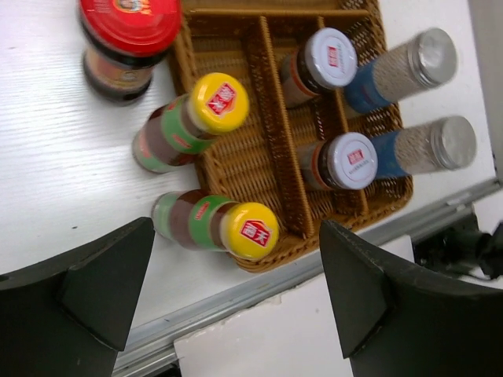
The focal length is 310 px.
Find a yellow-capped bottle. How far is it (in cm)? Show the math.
Pixel: (182, 127)
Opposite edges: (173, 100), (206, 147)
Size in pixels = √((206 − 173)² + (147 − 100)²) = 57 px
Actual size ≈ 3.7 cm
Depth = focal length × actual size ÷ size in pixels = 310 × 3.7 ÷ 57 = 20.1 cm
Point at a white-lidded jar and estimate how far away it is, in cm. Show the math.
Pixel: (322, 66)
Opposite edges: (281, 79), (354, 48)
Size in pixels = √((354 − 281)² + (79 − 48)²) = 79 px
Actual size ≈ 8.5 cm
Depth = focal length × actual size ÷ size in pixels = 310 × 8.5 ÷ 79 = 33.4 cm
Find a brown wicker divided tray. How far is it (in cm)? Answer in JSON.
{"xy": [241, 41], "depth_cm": 37.8}
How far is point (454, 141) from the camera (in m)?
0.32
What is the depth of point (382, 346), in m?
0.08
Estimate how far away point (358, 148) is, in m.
0.33
